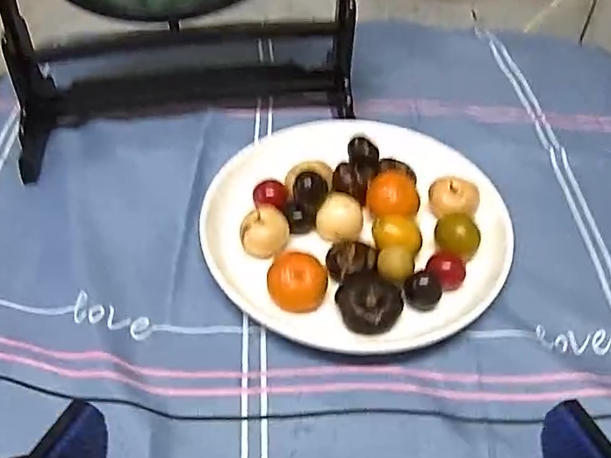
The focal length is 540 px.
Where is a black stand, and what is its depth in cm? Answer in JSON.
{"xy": [46, 106], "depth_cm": 52.5}
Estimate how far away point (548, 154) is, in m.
0.530
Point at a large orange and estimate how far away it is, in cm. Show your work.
Position in the image: (295, 276)
Endpoints: (297, 251), (297, 312)
Size in the image = 312 - 251 = 61 px
Real size ≈ 4.5 cm
Depth = focal length * real size / size in the image = 540 * 4.5 / 61 = 39.8 cm
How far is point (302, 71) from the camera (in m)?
0.548
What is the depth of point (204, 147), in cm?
53.2
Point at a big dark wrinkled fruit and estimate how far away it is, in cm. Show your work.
Position in the image: (368, 304)
Endpoints: (339, 288), (395, 321)
Size in the image = sqrt((395 - 339)^2 + (321 - 288)^2) = 65 px
Real size ≈ 4.7 cm
Depth = focal length * real size / size in the image = 540 * 4.7 / 65 = 39.0 cm
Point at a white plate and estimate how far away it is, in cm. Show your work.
Position in the image: (241, 276)
Endpoints: (199, 237), (513, 237)
Size in the image = 513 - 199 = 314 px
Real size ≈ 25.5 cm
Depth = focal length * real size / size in the image = 540 * 25.5 / 314 = 43.9 cm
